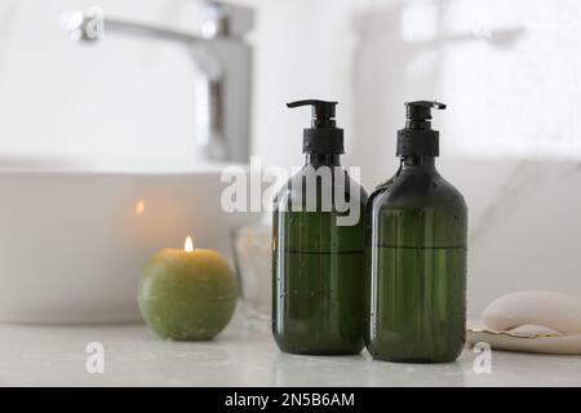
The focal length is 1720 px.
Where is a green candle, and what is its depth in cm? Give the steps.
Position in the image: (187, 293)
Edge pixels: (138, 301), (236, 285)
Size in the image = sqrt((236 - 138)^2 + (301 - 285)^2) = 99 px
Real size: about 8.3 cm
Distance from the camera = focal length * real size / size in the image = 1720 * 8.3 / 99 = 144.2 cm
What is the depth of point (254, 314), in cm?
161.8
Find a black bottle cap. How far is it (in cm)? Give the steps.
Position in the image: (322, 128)
Edge pixels: (311, 100), (329, 152)
Size in the image = sqrt((329 - 311)^2 + (152 - 100)^2) = 55 px
Real size: about 4.4 cm
Distance from the camera = focal length * real size / size in the image = 1720 * 4.4 / 55 = 137.6 cm
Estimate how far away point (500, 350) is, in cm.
139.4
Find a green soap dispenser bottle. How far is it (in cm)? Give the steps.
Position in the image: (417, 253)
Edge pixels: (415, 362), (420, 101)
Size in the image = sqrt((420 - 415)^2 + (362 - 101)^2) = 261 px
Real size: about 19.9 cm
Distance from the camera = focal length * real size / size in the image = 1720 * 19.9 / 261 = 131.1 cm
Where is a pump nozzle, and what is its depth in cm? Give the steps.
Position in the image: (418, 130)
Edge pixels: (415, 155), (424, 101)
Size in the image = sqrt((424 - 415)^2 + (155 - 101)^2) = 55 px
Real size: about 4.2 cm
Distance from the camera = focal length * real size / size in the image = 1720 * 4.2 / 55 = 131.3 cm
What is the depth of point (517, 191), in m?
1.55
